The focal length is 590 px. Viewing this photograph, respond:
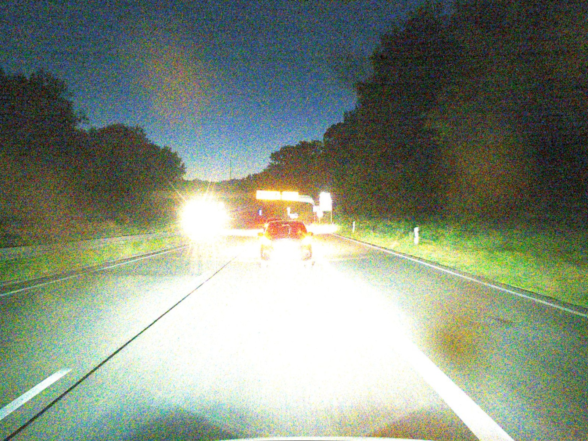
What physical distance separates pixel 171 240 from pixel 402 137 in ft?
50.8

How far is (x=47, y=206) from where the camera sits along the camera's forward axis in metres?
63.6

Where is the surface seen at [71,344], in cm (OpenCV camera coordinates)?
(-273, 145, 730)

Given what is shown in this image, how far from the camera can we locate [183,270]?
18419mm

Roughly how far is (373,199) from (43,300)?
47106 millimetres

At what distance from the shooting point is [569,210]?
15965mm

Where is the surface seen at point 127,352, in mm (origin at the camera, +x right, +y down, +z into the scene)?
(-1927, 1456, 6909)

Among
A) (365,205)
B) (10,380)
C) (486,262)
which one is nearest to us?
(10,380)

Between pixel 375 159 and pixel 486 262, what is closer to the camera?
pixel 486 262

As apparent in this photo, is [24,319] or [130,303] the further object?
[130,303]

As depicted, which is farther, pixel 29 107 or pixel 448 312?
pixel 29 107

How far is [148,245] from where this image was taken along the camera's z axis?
29343 mm

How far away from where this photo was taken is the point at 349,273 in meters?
16.9

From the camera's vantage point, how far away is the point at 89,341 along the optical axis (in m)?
7.56

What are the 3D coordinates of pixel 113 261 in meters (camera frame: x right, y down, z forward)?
(-6.94, 1.49, 22.91)

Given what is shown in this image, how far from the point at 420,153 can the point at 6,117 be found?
119 ft

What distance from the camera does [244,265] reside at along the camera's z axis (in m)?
20.2

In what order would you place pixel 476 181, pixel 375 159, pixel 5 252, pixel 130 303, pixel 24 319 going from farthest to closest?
pixel 375 159
pixel 476 181
pixel 5 252
pixel 130 303
pixel 24 319

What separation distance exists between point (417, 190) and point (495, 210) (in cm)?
1351

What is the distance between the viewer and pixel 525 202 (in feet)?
80.7

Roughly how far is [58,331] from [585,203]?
13138 millimetres

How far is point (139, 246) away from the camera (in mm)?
27953

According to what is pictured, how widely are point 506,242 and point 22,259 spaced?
16.6m
